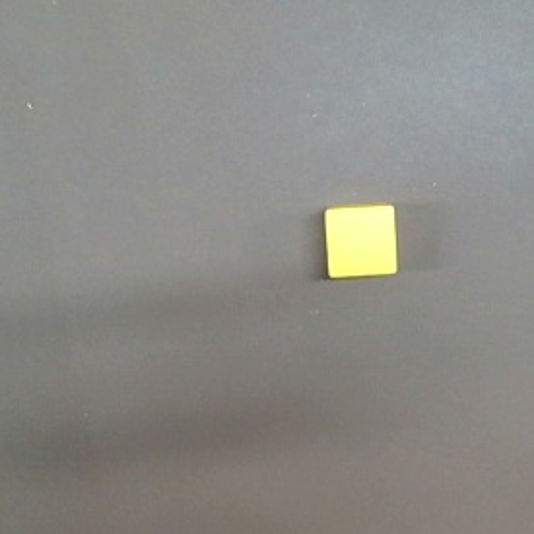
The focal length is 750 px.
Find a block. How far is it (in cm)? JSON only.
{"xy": [360, 241], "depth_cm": 56.6}
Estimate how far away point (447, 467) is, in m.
0.63
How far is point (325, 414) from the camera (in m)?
0.62
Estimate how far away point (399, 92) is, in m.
0.56
